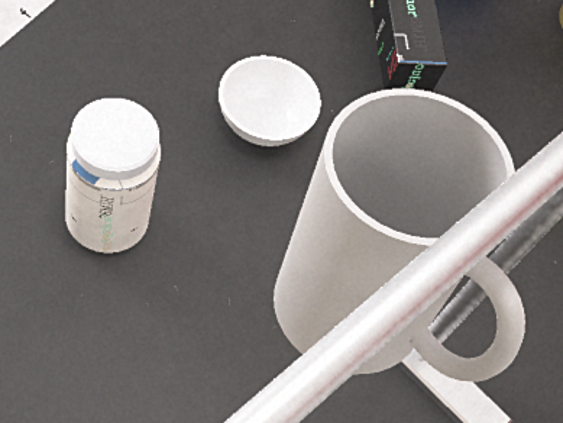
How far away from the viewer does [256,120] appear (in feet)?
2.618

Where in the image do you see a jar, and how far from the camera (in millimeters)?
(110, 174), 619 millimeters

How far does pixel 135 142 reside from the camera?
24.72 inches

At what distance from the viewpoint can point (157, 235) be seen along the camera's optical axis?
72.8 centimetres

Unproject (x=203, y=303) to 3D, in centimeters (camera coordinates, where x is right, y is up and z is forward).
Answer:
(-5.8, -6.8, 70.7)

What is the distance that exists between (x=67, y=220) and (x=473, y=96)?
0.379 m

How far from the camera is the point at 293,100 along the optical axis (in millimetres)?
808

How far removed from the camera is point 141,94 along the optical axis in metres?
0.792

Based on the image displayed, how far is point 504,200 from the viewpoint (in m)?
0.330

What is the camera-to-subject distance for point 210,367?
2.237 ft

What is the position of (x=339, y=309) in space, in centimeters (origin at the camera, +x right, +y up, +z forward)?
(2.4, -4.1, 39.7)

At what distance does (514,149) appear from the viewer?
84.4cm

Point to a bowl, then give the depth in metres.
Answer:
(268, 100), 0.811 metres
